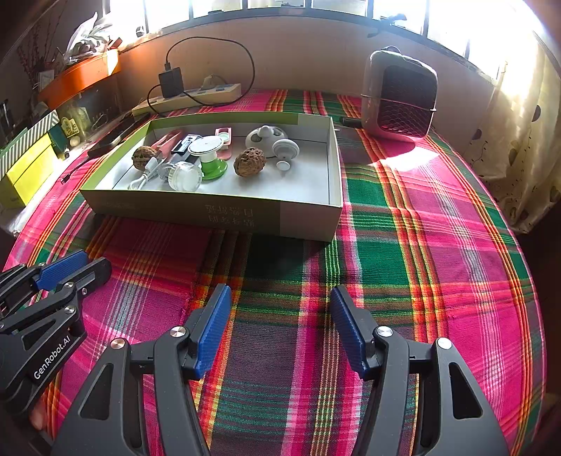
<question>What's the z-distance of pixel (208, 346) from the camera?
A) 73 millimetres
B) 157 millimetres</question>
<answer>A</answer>
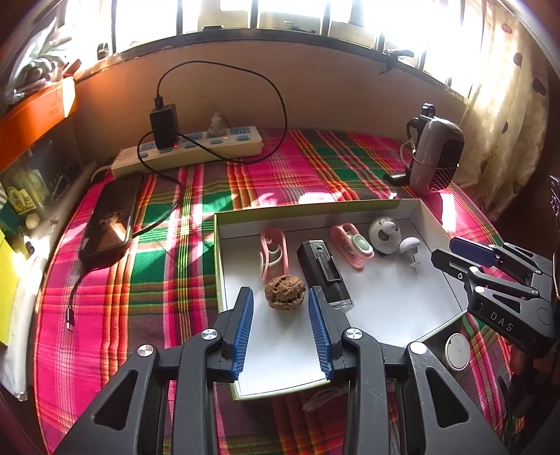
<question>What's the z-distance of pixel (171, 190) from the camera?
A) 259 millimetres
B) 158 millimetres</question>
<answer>A</answer>
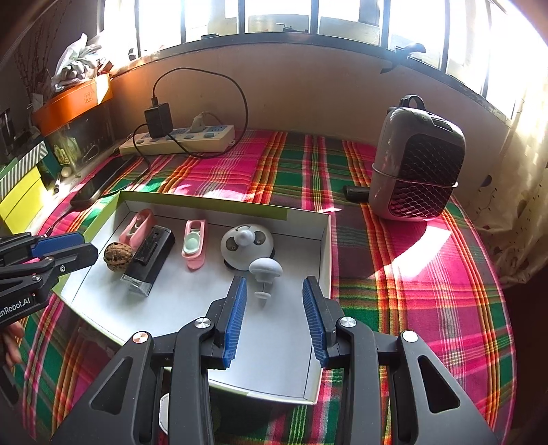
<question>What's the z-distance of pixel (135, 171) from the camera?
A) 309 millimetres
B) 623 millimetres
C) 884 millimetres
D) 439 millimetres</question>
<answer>A</answer>
